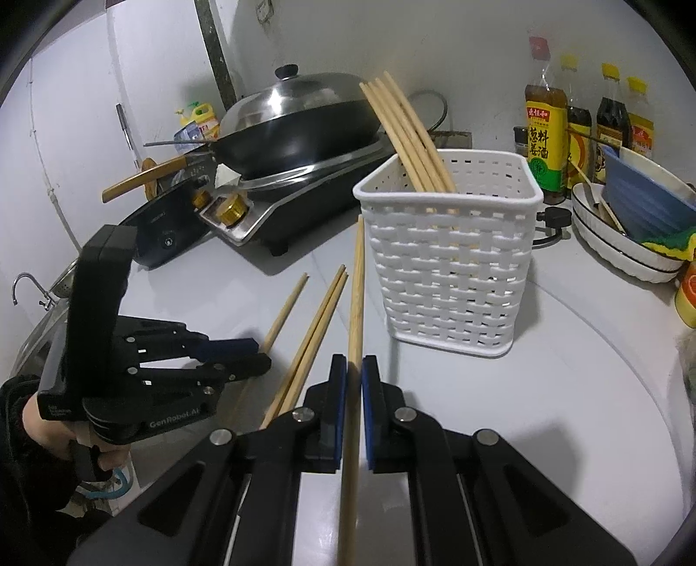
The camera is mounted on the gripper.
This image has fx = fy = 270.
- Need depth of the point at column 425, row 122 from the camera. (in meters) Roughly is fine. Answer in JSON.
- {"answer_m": 0.49}
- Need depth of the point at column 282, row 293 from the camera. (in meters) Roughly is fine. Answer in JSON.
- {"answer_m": 0.28}
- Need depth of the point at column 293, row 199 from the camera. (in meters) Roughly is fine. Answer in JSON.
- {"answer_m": 0.29}
